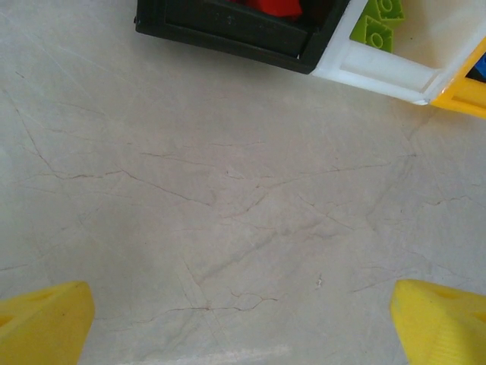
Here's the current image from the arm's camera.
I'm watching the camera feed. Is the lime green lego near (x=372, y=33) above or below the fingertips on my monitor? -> above
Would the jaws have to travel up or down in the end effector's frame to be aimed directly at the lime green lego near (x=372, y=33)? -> up
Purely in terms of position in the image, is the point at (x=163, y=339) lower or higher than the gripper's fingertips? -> lower
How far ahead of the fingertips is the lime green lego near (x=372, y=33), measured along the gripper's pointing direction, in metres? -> 0.211 m
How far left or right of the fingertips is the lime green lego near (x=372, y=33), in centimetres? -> 11.3 cm to the right
